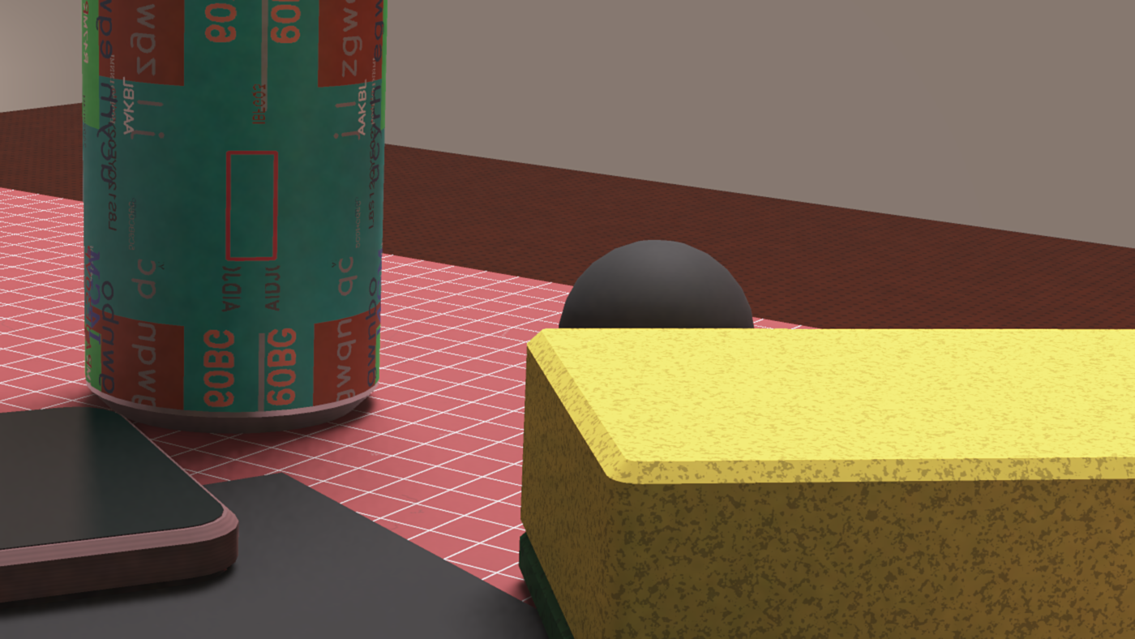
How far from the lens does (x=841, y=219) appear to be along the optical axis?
487.4 cm

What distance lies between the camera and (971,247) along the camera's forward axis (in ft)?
15.10

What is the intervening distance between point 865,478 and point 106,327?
0.17 m

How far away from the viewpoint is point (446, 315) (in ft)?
1.55

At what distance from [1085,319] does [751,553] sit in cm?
382.4

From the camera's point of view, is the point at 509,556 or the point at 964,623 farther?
the point at 509,556

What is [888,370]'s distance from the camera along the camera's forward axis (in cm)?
28.6

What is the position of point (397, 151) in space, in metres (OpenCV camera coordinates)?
(-0.438, -0.434, 5.586)

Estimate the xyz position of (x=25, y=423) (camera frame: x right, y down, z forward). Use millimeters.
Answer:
(-85, 16, 342)

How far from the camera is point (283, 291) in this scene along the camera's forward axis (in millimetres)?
368

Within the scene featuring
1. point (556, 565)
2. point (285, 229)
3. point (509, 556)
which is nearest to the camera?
point (556, 565)

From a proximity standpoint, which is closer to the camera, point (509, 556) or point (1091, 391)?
point (1091, 391)

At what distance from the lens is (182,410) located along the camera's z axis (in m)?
0.37

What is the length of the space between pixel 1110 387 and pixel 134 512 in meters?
0.13

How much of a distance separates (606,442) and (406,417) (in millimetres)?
144

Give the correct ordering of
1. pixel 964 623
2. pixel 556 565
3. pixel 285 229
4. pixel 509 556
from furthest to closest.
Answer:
1. pixel 285 229
2. pixel 509 556
3. pixel 556 565
4. pixel 964 623

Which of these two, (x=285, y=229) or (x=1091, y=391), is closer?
(x=1091, y=391)

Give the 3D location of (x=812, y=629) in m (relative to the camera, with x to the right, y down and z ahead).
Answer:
(0.028, 0.035, 0.247)

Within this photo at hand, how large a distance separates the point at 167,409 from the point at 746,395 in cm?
13.6

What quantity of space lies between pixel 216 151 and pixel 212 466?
52 millimetres

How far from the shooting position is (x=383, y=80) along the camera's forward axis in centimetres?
38.1

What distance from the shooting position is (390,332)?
454 mm

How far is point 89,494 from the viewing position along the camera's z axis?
0.31 meters
